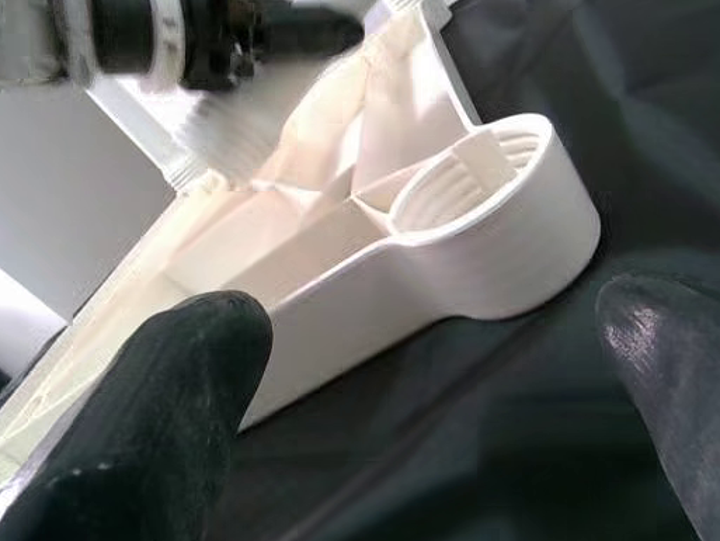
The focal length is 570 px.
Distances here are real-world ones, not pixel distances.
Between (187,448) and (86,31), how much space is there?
0.716 ft

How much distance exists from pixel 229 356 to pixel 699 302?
2.64 inches

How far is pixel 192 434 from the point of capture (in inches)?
2.85

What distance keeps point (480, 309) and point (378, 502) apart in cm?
6.1

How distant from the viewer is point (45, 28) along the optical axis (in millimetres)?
226

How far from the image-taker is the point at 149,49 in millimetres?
240

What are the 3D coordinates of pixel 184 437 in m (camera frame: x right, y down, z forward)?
(-0.021, 0.020, 0.070)

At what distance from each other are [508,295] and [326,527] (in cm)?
7.7

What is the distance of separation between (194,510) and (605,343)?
71 mm

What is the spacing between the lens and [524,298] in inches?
6.13

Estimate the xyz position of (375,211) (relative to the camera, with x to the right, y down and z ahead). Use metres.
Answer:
(0.006, -0.021, 0.196)

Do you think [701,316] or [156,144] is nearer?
[701,316]

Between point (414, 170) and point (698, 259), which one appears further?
point (414, 170)

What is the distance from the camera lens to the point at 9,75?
228 mm

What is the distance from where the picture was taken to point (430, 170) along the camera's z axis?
7.40 inches

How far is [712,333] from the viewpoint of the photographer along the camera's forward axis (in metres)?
0.07

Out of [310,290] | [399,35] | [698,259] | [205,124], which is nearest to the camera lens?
[698,259]

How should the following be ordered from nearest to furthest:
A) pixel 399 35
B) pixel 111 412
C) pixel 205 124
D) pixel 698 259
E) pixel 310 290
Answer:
pixel 111 412 → pixel 698 259 → pixel 310 290 → pixel 205 124 → pixel 399 35

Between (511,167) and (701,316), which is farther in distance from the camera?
(511,167)

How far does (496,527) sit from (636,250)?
3.20 inches

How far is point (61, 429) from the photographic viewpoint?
0.208 feet

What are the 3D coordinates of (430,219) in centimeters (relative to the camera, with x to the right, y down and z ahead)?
(2.3, -1.7, 18.3)

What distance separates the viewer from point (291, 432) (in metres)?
0.19
